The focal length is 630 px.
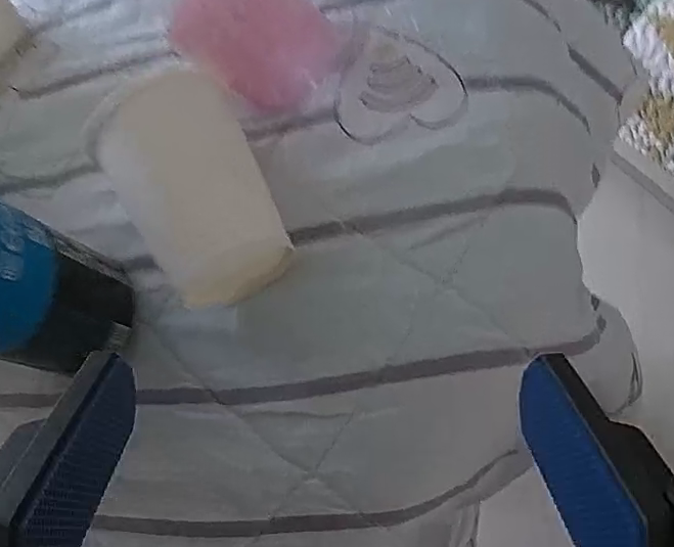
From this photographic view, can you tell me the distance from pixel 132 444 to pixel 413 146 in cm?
19.2

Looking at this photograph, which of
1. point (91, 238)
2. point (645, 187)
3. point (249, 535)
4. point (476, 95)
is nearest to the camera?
point (249, 535)

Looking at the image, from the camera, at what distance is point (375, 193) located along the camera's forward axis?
28.4 cm

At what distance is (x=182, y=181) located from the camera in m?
0.251

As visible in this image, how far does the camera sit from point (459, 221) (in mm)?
271

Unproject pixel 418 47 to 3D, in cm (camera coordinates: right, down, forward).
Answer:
(4.2, -11.3, 30.1)

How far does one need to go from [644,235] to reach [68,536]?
0.997 meters

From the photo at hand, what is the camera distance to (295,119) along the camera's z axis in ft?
1.007

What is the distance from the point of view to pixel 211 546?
0.844 ft

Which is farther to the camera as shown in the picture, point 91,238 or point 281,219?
point 91,238

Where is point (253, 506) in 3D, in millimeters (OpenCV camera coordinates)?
(-35, 102, 259)

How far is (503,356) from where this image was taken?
0.845 ft

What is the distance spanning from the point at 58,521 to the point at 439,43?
11.03 inches

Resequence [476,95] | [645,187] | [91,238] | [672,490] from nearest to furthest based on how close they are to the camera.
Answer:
[672,490] < [476,95] < [91,238] < [645,187]

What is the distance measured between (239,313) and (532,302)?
0.130m

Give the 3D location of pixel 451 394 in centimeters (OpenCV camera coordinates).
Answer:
(4.7, 5.0, 25.6)

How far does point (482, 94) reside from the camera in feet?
0.939

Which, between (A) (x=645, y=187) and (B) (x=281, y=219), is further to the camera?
(A) (x=645, y=187)

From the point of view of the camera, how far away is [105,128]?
252mm

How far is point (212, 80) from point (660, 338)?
843mm

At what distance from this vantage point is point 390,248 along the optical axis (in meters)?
0.275

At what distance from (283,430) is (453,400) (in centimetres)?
7.3
